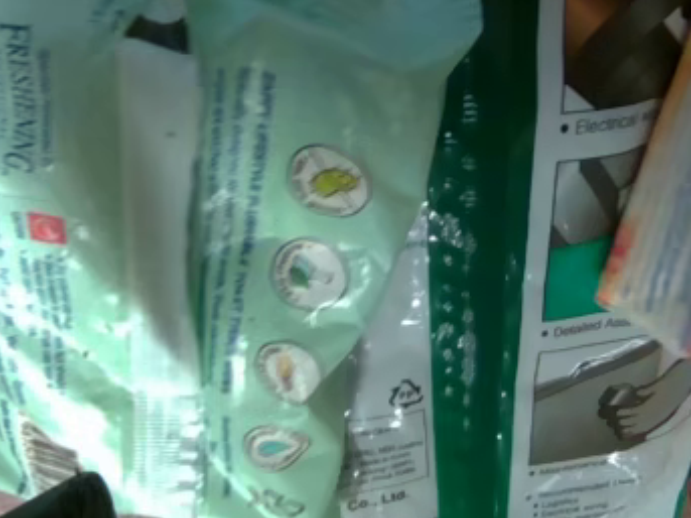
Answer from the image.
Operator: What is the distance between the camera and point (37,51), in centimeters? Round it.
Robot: 9
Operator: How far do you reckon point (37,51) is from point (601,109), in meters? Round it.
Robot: 0.09
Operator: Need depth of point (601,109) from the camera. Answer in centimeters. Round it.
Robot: 12
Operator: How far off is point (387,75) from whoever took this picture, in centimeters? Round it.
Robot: 9
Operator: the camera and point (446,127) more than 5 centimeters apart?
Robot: yep
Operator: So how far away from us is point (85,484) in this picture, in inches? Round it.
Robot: 4
